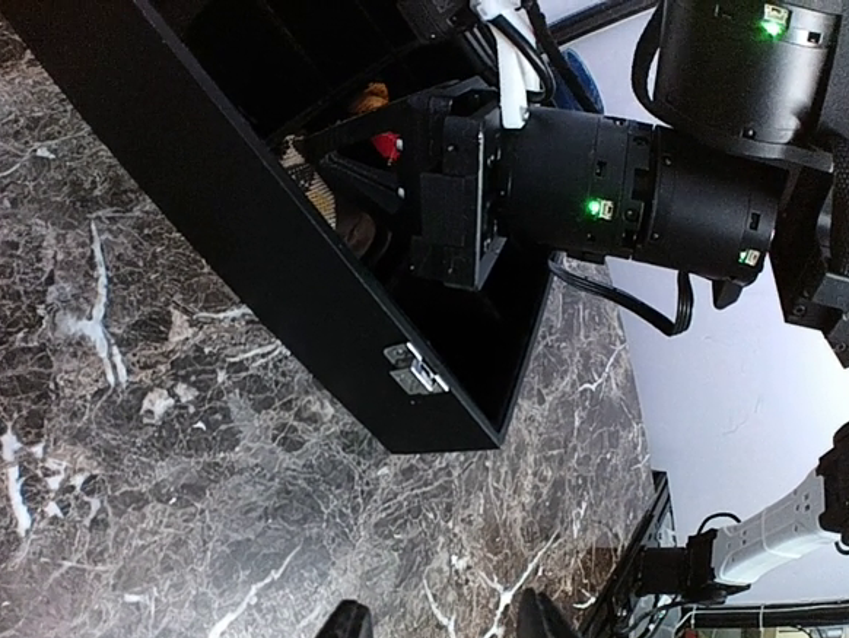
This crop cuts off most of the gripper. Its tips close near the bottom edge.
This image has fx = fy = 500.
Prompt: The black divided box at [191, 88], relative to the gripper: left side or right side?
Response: Left

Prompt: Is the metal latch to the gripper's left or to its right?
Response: Left

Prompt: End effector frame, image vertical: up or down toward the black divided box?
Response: Up

